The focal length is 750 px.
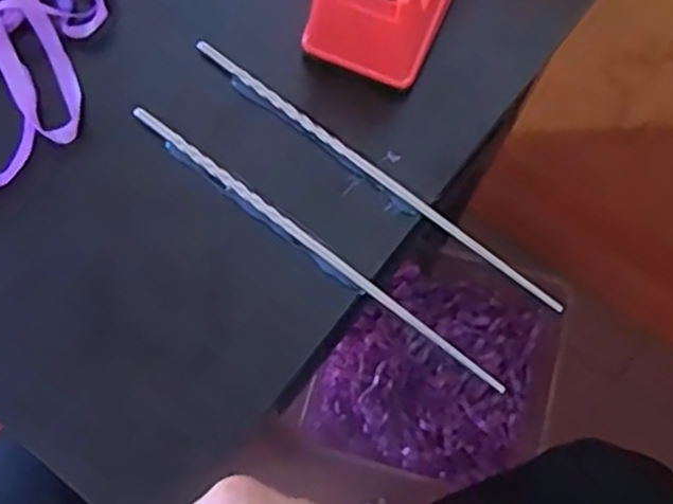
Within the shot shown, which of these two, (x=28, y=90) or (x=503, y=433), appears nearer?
(x=28, y=90)

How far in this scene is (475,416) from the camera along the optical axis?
98.5 cm

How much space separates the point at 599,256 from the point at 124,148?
2.396ft

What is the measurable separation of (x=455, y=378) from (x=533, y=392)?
0.13 m

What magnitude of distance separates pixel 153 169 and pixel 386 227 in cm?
12.0

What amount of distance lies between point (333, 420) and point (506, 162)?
1.392 feet

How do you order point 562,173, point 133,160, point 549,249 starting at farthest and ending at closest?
point 549,249 > point 562,173 > point 133,160

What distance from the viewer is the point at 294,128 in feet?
1.24

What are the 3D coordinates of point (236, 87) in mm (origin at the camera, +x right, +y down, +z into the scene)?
(-52, -85, 386)

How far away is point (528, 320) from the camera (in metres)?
1.06

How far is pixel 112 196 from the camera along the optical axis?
1.245ft

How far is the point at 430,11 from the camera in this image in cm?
35.9

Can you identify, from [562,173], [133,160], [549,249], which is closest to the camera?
[133,160]

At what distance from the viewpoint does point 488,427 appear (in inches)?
38.85

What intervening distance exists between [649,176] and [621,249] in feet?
0.45

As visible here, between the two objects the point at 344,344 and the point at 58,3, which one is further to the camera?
the point at 344,344

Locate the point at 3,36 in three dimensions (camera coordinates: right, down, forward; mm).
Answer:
(-172, -112, 383)

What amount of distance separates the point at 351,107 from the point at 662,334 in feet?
2.51

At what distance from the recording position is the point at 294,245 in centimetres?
35.8

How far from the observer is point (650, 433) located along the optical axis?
3.508 feet

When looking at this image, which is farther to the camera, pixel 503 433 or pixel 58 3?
pixel 503 433

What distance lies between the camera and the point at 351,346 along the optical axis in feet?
3.38

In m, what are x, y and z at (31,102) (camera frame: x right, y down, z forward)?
(-0.156, -0.077, 0.379)
